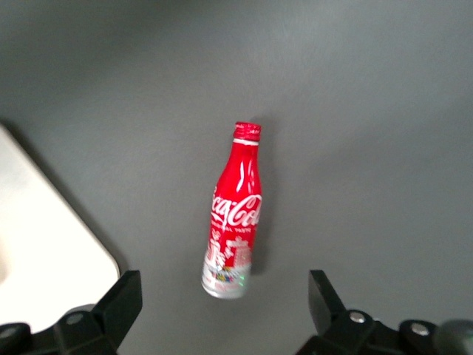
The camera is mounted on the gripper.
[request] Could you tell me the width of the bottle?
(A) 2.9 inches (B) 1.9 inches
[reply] (B)
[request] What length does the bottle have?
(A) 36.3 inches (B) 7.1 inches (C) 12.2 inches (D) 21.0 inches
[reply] (B)
